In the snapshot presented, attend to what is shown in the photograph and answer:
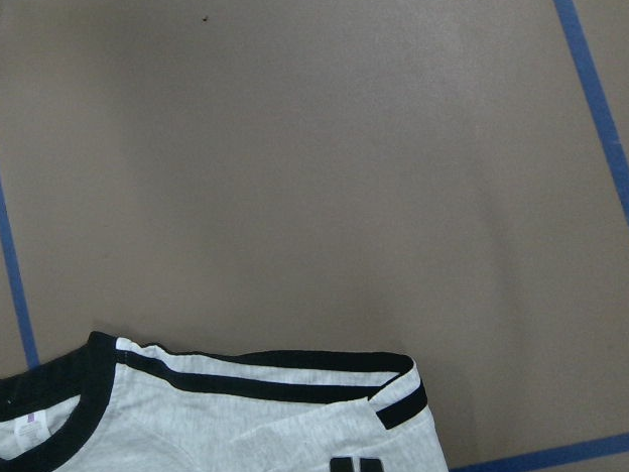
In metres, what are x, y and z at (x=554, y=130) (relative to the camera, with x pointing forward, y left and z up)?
(0.272, -0.141, 0.062)

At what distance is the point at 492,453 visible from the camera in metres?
0.270

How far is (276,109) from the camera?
30.5cm

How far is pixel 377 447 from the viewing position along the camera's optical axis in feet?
0.876

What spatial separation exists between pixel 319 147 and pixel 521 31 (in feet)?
0.459

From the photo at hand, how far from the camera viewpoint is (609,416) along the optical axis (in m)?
0.259

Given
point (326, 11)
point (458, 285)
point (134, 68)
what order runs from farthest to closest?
point (134, 68) → point (326, 11) → point (458, 285)

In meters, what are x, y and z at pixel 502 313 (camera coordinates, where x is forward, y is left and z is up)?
(0.272, -0.110, -0.045)

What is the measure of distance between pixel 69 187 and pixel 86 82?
76mm

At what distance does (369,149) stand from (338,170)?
2.4 cm

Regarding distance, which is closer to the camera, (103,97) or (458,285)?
(458,285)

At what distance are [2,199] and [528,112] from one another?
36.4 centimetres

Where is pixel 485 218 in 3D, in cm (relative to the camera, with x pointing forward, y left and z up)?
(27.7, -10.1, 1.0)

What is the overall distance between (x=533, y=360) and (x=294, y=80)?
225 mm

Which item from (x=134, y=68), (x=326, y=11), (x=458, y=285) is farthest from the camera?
(x=134, y=68)

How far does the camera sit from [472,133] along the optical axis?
0.921 feet

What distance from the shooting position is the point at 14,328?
332 mm

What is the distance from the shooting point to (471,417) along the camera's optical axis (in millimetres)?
273

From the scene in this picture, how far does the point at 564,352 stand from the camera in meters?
0.265

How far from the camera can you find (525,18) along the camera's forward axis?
0.279m

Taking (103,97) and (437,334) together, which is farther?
(103,97)

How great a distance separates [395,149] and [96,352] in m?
0.240

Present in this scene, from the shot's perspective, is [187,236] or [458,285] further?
[187,236]
